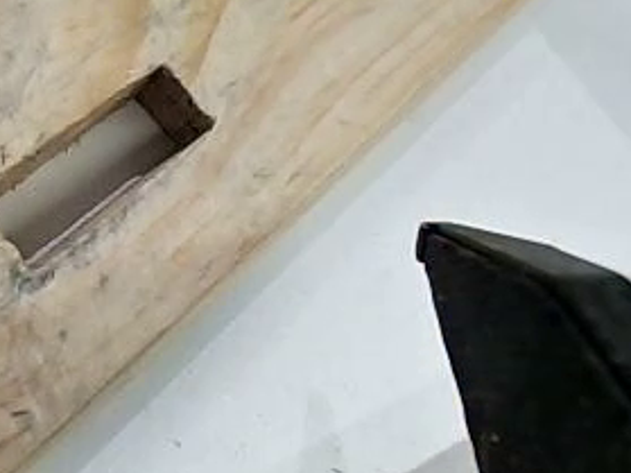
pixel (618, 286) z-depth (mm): 75
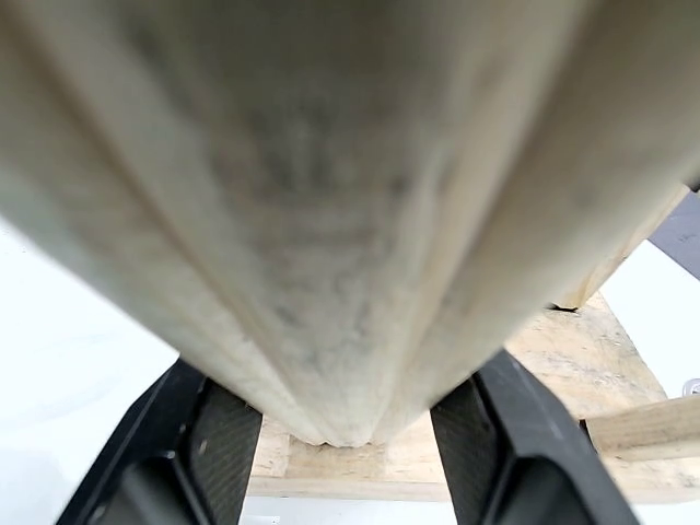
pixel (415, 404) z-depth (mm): 72
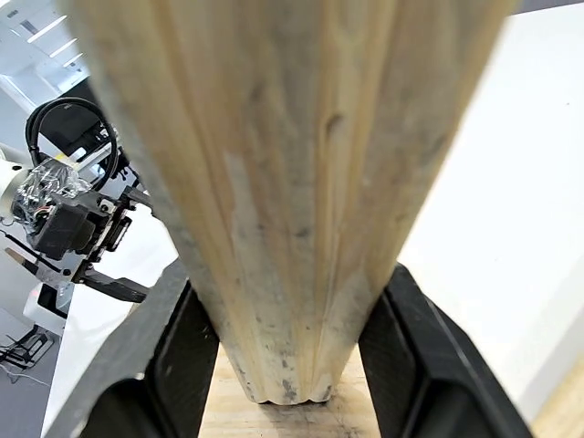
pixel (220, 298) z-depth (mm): 63
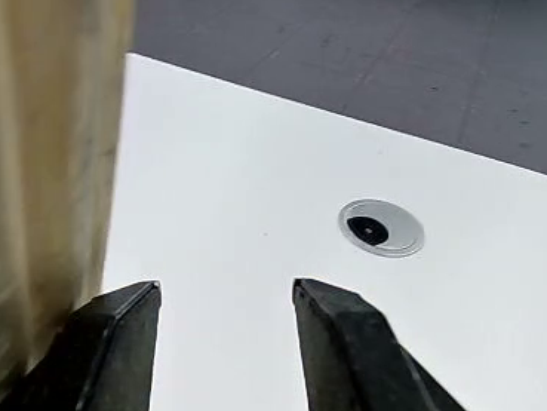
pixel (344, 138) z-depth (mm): 414
